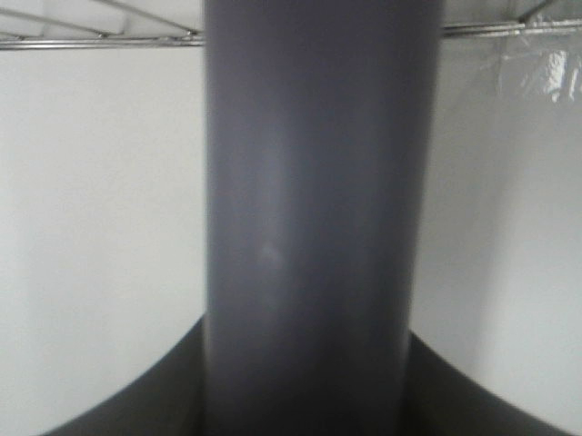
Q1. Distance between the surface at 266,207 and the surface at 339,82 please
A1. Around 2.0 centimetres, point to point.

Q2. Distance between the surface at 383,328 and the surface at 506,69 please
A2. Around 12.0 centimetres, point to point.

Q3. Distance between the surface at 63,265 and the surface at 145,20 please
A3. Around 13.3 centimetres, point to point.

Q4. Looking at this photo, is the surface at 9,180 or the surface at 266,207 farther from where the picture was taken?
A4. My answer is the surface at 9,180.

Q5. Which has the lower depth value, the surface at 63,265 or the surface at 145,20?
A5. The surface at 145,20 is closer to the camera.

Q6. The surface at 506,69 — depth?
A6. Depth: 16.7 centimetres.

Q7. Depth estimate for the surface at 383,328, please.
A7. 9.4 centimetres or so.

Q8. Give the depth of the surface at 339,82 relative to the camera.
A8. 6.3 centimetres, roughly.

